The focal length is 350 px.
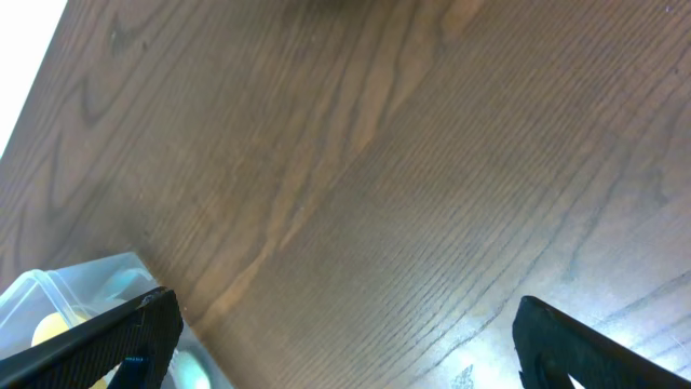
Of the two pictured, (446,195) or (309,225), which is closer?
(446,195)

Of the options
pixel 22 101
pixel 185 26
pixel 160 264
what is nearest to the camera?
pixel 185 26

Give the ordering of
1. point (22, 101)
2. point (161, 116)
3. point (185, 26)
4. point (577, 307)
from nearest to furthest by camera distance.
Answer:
point (577, 307) → point (185, 26) → point (161, 116) → point (22, 101)

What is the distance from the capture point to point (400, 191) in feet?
0.924

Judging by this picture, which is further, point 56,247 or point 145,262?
point 56,247

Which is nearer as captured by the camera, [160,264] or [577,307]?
[577,307]

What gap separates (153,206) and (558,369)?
14.86 inches

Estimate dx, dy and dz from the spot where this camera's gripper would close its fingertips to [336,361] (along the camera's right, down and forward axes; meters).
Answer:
(-0.005, 0.119, 0.224)

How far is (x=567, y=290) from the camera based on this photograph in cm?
25.2

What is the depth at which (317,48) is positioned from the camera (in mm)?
288

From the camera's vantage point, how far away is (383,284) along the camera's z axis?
296mm

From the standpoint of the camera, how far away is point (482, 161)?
0.259 meters

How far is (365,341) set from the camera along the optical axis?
30.8 centimetres

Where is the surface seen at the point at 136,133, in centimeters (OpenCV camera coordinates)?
(-21.2, -6.1, 35.9)

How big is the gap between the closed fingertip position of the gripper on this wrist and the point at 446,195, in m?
0.196

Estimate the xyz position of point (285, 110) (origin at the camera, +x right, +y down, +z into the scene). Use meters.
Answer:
(-0.049, -0.071, 0.304)

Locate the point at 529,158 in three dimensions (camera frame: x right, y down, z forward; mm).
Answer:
(134, -25, 249)

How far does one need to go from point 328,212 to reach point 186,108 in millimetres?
173

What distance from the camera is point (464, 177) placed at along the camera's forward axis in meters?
0.265

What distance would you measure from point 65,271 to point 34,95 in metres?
0.232

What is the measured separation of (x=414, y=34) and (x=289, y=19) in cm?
10.5

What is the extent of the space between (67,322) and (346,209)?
0.242 meters

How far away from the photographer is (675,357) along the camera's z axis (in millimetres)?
237

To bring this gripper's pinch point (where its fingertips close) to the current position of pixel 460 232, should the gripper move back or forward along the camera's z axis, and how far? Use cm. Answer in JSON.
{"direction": "forward", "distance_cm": 17.6}

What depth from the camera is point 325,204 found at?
11.93 inches

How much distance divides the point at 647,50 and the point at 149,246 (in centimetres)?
45.3

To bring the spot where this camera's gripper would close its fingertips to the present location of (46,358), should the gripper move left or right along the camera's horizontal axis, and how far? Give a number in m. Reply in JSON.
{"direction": "left", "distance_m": 0.052}
